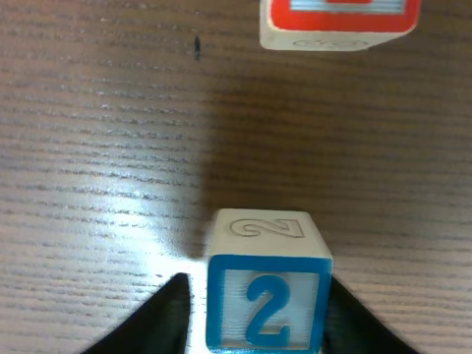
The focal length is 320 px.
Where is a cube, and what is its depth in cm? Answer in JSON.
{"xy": [269, 268], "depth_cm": 7.5}
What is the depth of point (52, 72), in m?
0.091
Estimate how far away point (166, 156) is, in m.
0.099
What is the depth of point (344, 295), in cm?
7.7
